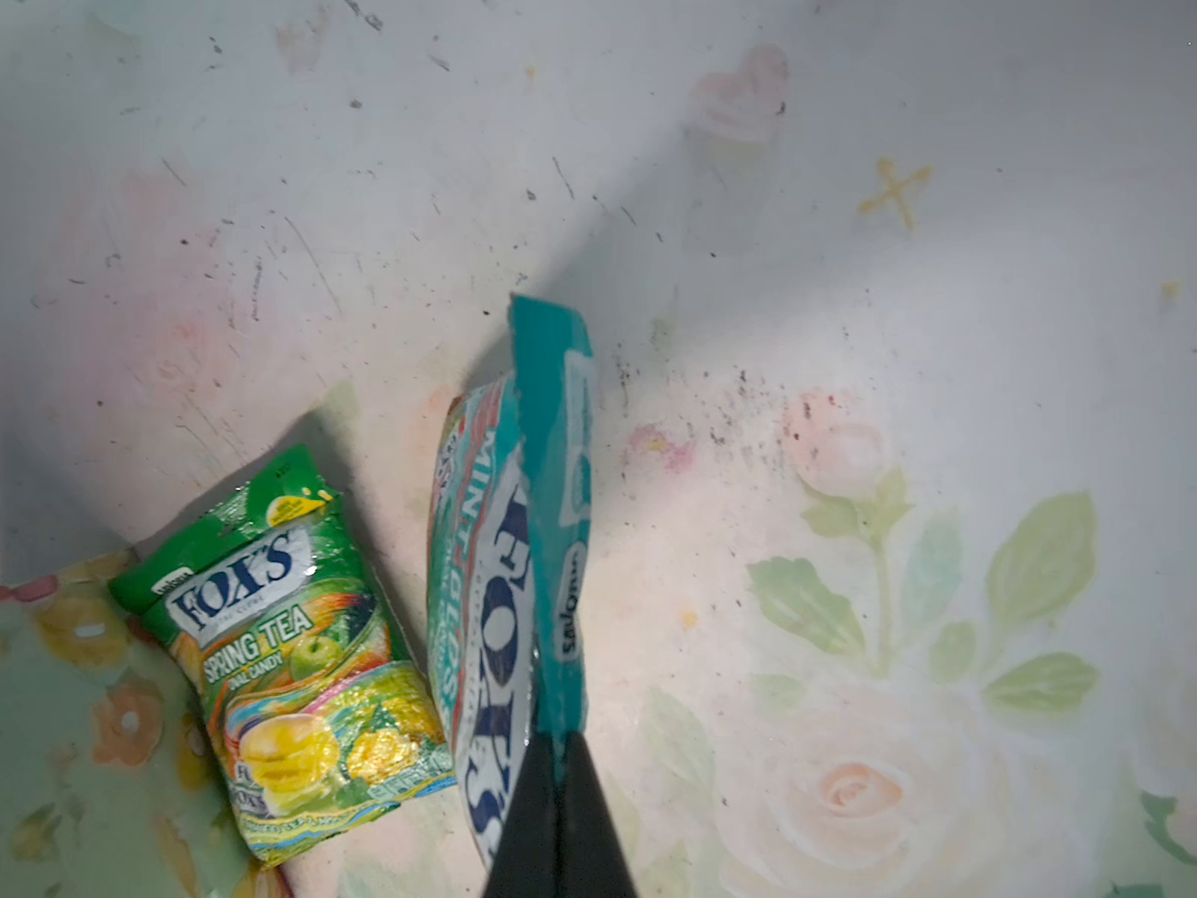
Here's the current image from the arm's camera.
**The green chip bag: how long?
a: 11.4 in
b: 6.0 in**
b

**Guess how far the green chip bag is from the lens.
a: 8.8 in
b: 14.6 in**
a

